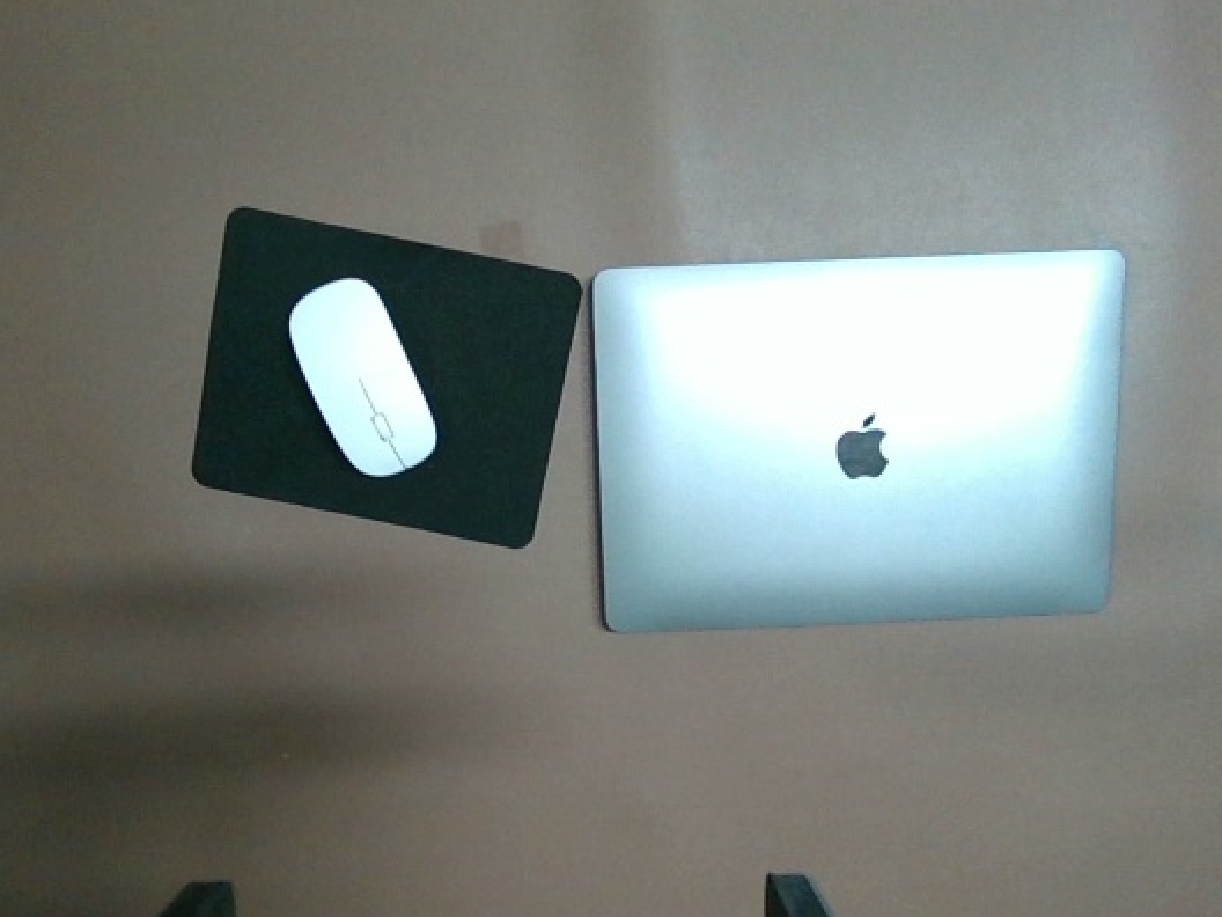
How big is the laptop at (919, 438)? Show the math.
Real span: about 30.5 cm
Endpoints: (598, 451), (1116, 431)
Span in pixels = sqrt((1116 - 598)^2 + (451 - 431)^2) = 518 px
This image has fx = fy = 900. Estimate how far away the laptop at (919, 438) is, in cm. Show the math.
Distance = focal length * real span / span in pixels = 900 * 30.5 / 518 = 53.0 cm
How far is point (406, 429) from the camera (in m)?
0.51
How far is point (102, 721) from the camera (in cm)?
55.5
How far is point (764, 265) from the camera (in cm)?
50.7
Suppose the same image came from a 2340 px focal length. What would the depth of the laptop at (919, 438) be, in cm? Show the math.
Distance = focal length * real span / span in pixels = 2340 * 30.5 / 518 = 137.8 cm
